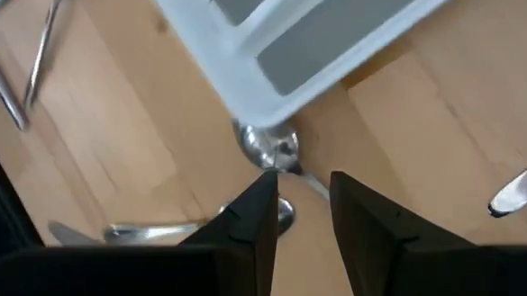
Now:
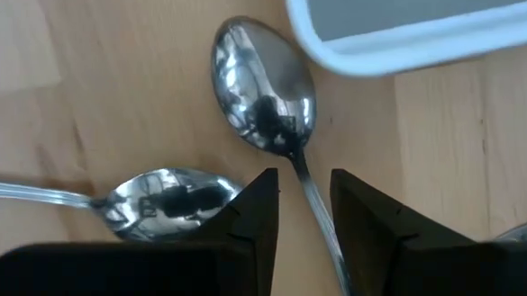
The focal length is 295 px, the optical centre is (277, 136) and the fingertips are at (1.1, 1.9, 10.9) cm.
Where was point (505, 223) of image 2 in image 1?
[511, 167]
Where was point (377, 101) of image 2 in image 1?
[344, 113]
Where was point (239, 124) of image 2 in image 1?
[267, 166]
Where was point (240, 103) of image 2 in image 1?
[262, 153]
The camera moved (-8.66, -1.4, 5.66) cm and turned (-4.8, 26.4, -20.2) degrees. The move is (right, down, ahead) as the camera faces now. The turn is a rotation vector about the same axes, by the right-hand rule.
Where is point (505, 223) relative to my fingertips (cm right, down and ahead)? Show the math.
Match in image 1: (511, 167)
Lens distortion: small
Without the rotation = (511, 167) rotated by (4.8, -26.4, 20.2) degrees = (326, 181)
Shift in x = 326 - 505 = -179 px
Pixels from centre = 326 - 277 = 49 px
Depth = (focal length * move right - pixels from centre * move ahead) / shift = (295 * (-8.66) - 49 * 5.66) / (-179) = (-2554.7 - 277.34) / (-179) = -2832.04 / (-179) = 15.8 cm
Right of the camera ≈ 12.4 cm
Down from the camera ≈ 4.8 cm
Offset = (right, down, depth) - fingertips = (12.4, 4.8, 15.8) - (1.1, 1.9, 10.9) = (11.3, 2.9, 4.9) cm
Between the fingers? no
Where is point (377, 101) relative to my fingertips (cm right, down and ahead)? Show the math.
Match in image 1: (344, 113)
Lens distortion: small
Without the rotation = (344, 113) rotated by (4.8, -26.4, 20.2) degrees = (217, 89)
Shift in x = 217 - 377 = -160 px
Pixels from centre = 217 - 277 = -60 px
Depth = (focal length * move right - pixels from centre * move ahead) / shift = (295 * (-8.66) - (-60) * 5.66) / (-160) = (-2554.7 - (-339.6)) / (-160) = -2215.1 / (-160) = 13.8 cm
Right of the camera = (x - centre x) * depth / focal length = (377 - 277) * 13.8 / 295 = 4.7 cm
Down from the camera = (y - centre y) * depth / focal length = (101 - 136) * 13.8 / 295 = -1.6 cm
Offset = (right, down, depth) - fingertips = (4.7, -1.6, 13.8) - (1.1, 1.9, 10.9) = (3.6, -3.5, 2.9) cm
Between the fingers? no
